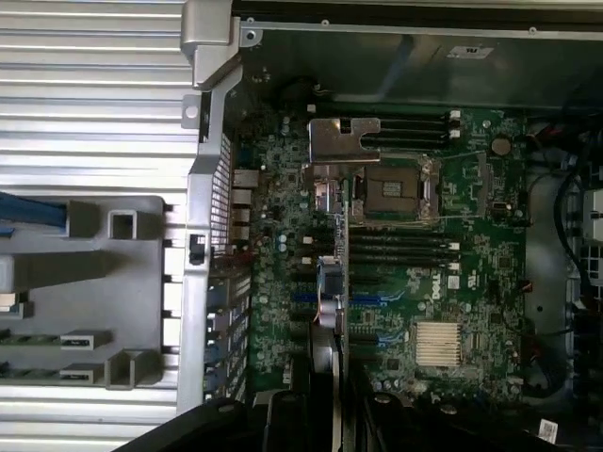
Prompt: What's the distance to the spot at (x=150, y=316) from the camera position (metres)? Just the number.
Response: 0.402

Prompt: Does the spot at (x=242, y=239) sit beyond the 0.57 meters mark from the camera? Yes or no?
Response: no

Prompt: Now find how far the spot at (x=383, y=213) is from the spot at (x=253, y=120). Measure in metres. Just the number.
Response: 0.169

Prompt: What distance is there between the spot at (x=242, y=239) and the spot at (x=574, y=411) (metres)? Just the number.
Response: 0.356

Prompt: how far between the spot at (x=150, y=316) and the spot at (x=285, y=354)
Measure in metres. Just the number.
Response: 0.154

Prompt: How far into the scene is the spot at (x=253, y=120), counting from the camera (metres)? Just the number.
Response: 0.395

